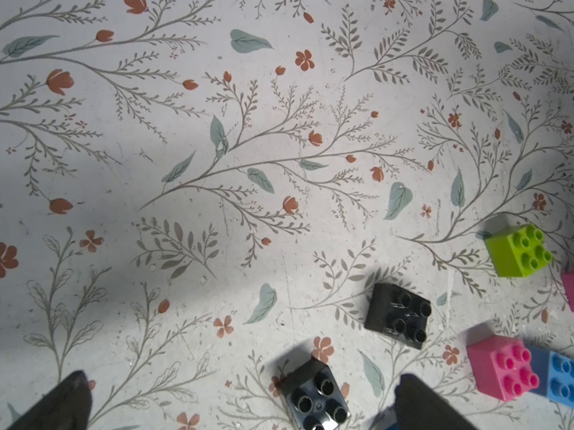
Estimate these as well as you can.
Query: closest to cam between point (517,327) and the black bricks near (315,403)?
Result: black bricks near (315,403)
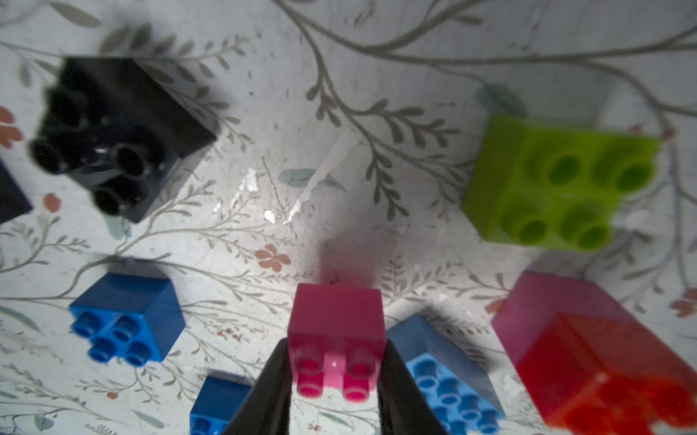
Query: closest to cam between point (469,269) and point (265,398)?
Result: point (265,398)
